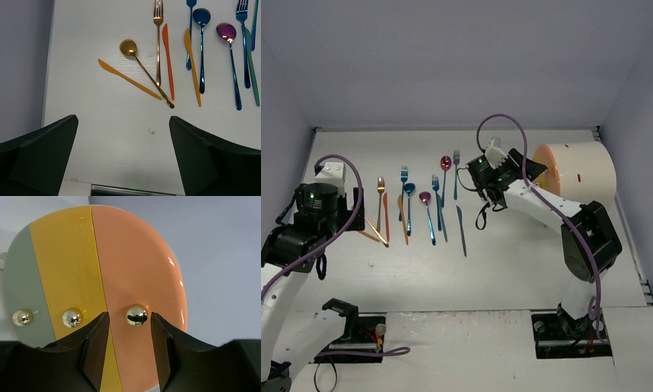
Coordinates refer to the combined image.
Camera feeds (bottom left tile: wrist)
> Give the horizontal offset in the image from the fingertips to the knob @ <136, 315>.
right: 7 mm
